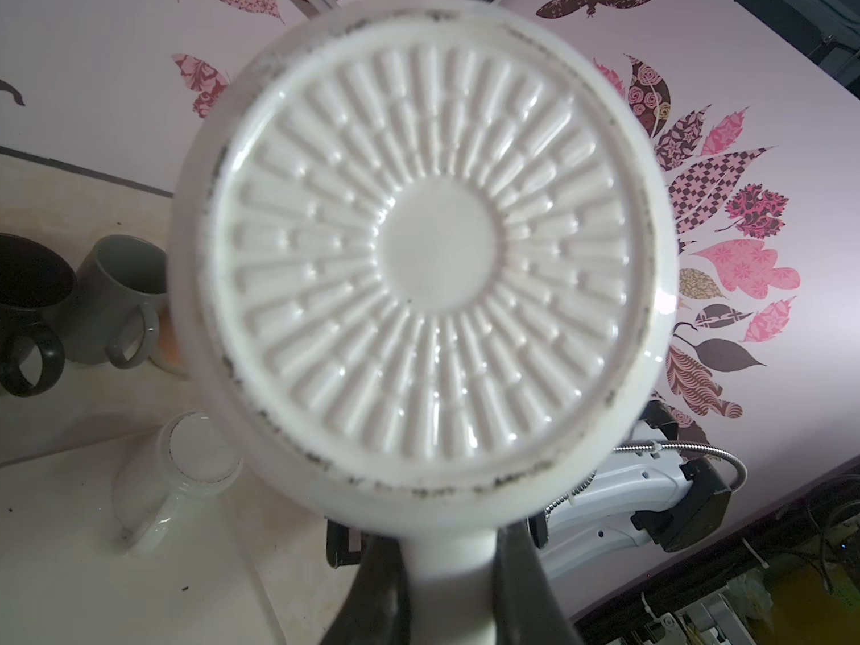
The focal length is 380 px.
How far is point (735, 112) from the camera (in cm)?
64.8
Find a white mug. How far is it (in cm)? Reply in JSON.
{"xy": [185, 463], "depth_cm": 34.6}
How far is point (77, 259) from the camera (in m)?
0.478
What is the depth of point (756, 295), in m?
0.626
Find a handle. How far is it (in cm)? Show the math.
Position in the image: (52, 354)
Edges: (4, 387), (57, 335)
Apparent size = √((57 − 4)² + (387 − 335)²) = 74 px
Physical size ≈ 6.8 cm
Depth = focal length × physical size / apparent size = 380 × 6.8 / 74 = 34.9 cm
